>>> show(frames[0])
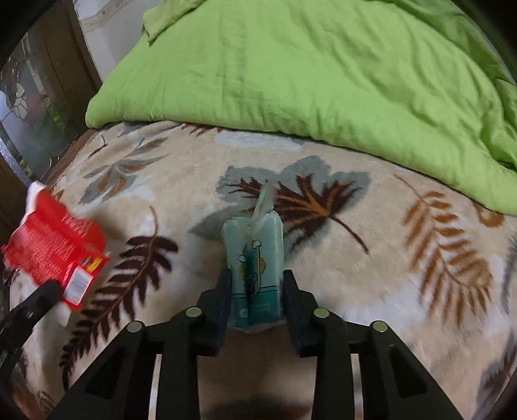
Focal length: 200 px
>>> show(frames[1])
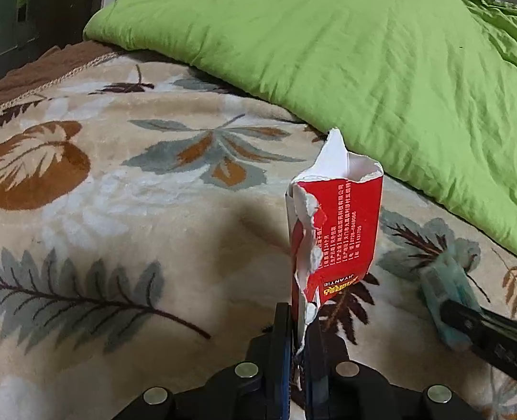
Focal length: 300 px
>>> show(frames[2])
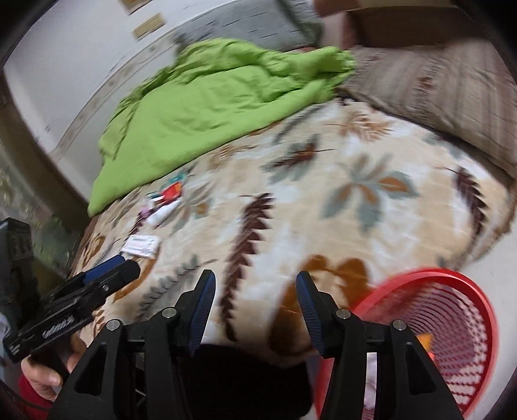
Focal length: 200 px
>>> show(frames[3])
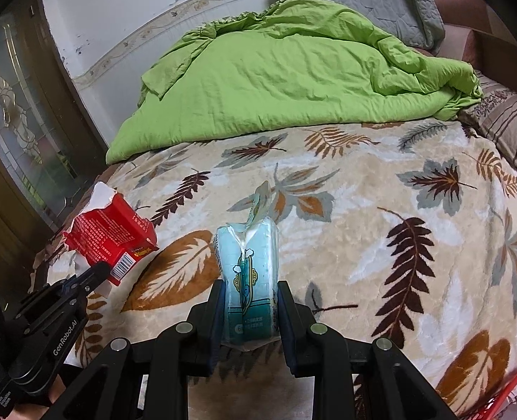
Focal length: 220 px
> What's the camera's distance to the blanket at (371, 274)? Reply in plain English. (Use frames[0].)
Along the camera's viewing axis, the blanket at (371, 274) is 13.0cm out.
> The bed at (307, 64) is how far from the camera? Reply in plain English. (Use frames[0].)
Along the camera's viewing axis, the bed at (307, 64) is 19.3cm out.
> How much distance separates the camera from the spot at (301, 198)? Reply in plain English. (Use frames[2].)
In camera coordinates, the spot at (301, 198) has a depth of 29.4cm.
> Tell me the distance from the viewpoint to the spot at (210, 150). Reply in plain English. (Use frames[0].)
The estimated depth of the spot at (210, 150) from the camera is 23.7cm.
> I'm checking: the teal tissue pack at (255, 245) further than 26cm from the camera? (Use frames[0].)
no
